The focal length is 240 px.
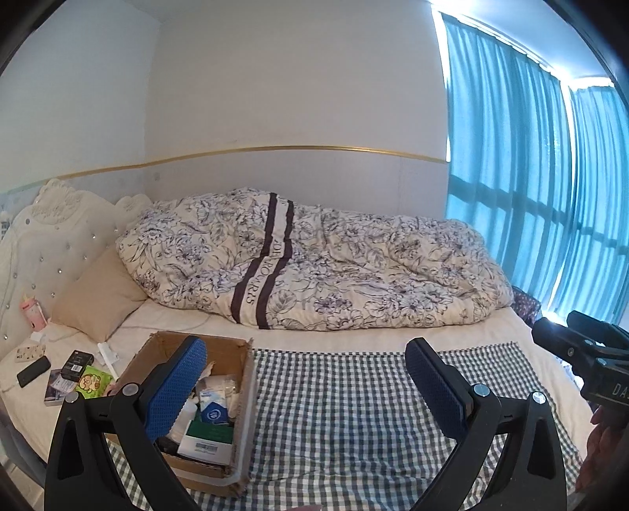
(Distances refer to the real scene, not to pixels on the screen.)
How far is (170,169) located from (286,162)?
0.81m

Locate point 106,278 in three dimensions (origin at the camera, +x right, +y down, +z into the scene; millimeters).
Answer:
(-777, 34, 715)

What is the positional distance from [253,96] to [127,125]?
900mm

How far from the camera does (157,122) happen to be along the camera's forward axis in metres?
1.24

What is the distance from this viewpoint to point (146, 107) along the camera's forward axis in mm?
1194

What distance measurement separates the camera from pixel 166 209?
0.96m

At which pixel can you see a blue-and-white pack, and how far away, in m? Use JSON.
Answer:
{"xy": [213, 409], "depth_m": 0.371}

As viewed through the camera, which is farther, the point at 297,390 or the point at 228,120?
the point at 228,120

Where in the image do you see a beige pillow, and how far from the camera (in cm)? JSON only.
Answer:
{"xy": [98, 295], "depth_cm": 65.1}

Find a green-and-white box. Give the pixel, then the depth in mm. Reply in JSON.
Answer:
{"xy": [208, 438], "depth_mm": 292}

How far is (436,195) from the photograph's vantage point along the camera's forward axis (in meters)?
1.27

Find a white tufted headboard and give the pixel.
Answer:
(51,244)

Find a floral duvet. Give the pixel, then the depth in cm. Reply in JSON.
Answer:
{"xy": [315, 260], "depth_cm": 98.3}

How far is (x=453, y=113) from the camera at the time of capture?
1.09 meters

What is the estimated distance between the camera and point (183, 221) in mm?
905

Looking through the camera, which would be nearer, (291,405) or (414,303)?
(291,405)

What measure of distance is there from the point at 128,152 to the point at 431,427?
200.4 centimetres

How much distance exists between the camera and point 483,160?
3.861 ft

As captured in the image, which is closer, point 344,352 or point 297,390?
point 297,390

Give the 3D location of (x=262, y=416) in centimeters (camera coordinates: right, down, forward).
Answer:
(-8.7, 30.1, 42.8)

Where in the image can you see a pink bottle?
(33, 313)

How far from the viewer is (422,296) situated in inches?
28.57

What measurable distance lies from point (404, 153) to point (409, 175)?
13.2 cm
